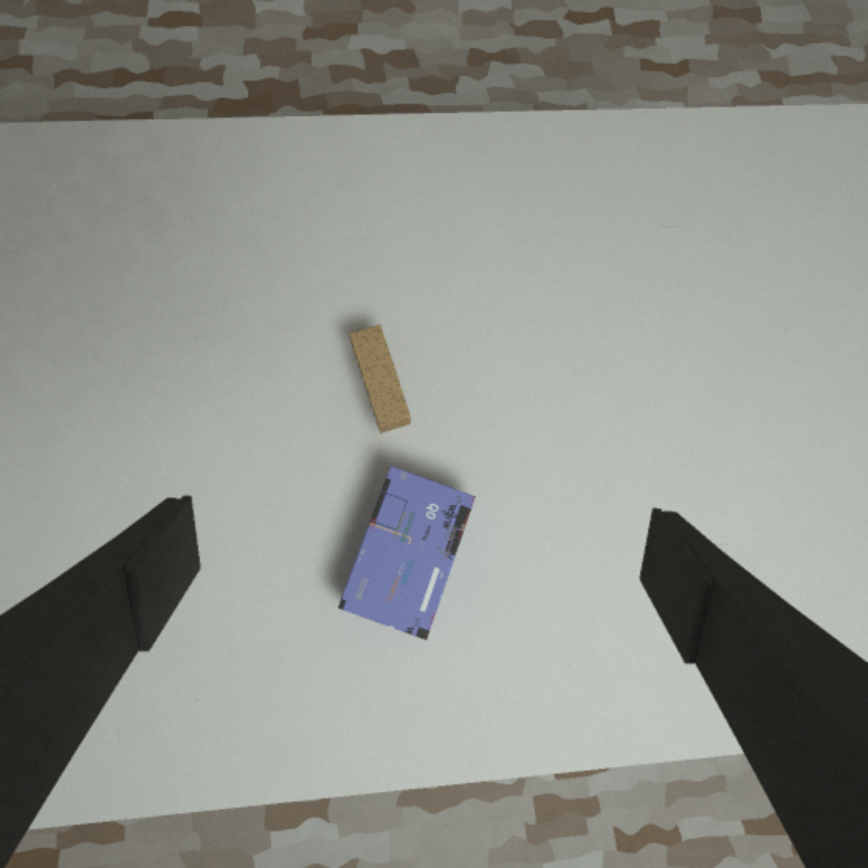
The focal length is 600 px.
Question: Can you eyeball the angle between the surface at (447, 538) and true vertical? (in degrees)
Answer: 90°.

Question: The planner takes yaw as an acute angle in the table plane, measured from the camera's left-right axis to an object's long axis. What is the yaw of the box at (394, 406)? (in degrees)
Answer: 72°.

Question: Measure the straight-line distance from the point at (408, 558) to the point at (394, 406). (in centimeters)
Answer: 12 cm.

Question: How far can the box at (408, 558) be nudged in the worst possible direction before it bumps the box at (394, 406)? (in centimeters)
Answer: 3 cm.

